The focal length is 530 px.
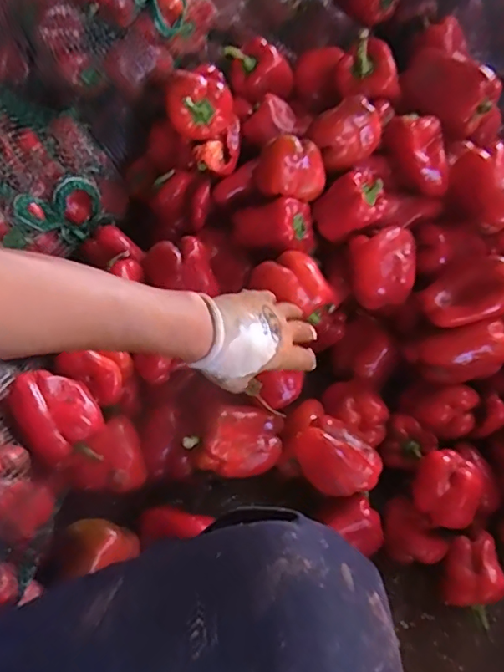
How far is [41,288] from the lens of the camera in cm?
35.0

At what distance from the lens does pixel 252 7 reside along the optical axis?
3.032 ft

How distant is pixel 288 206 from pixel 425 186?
19.8 cm

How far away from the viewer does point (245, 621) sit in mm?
242

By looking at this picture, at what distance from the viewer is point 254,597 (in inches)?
9.74

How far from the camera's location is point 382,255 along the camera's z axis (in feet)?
2.212

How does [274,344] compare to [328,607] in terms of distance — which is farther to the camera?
[274,344]

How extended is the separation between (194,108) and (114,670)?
0.641 m

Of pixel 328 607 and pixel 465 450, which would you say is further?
pixel 465 450

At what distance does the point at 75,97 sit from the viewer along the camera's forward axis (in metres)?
0.851

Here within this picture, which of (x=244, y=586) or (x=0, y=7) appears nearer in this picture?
(x=244, y=586)

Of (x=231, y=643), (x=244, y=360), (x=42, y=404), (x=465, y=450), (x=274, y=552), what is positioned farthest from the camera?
(x=465, y=450)

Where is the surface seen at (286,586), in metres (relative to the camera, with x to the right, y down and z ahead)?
(0.016, 0.118, 0.251)

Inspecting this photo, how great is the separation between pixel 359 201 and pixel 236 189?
0.181m

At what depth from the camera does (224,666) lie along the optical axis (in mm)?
236

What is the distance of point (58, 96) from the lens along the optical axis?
857 mm

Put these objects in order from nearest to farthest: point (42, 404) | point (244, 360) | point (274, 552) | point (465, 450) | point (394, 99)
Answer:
1. point (274, 552)
2. point (244, 360)
3. point (42, 404)
4. point (465, 450)
5. point (394, 99)

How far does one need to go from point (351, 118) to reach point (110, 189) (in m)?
0.344

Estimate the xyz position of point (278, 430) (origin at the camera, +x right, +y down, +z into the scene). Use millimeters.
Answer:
(34, 120, 671)

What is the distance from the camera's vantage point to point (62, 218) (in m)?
0.693

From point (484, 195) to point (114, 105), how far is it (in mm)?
578

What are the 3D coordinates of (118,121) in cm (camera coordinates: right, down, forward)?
(-22.0, -35.3, 87.0)

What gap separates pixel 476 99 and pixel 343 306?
1.095ft
